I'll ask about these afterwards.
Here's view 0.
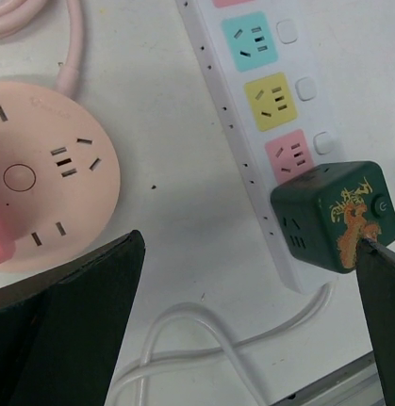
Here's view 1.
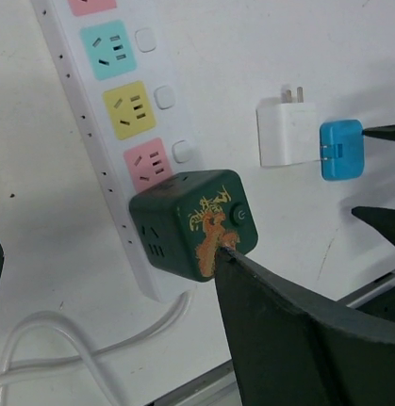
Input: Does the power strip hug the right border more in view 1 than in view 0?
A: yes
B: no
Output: B
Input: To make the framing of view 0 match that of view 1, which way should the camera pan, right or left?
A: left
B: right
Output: B
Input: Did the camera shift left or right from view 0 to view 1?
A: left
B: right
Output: B
